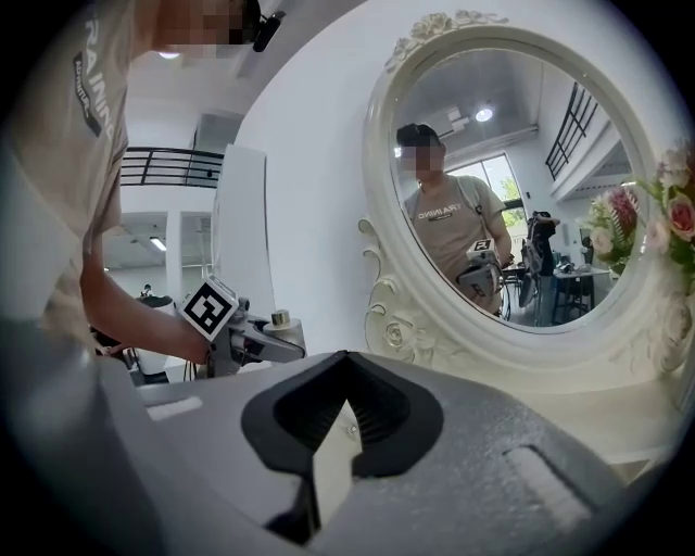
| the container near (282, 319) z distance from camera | 26 centimeters |
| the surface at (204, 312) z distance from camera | 17 centimeters |
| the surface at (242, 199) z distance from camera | 76 centimeters |
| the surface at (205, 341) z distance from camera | 18 centimeters |
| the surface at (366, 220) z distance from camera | 30 centimeters |
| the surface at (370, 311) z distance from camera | 33 centimeters |
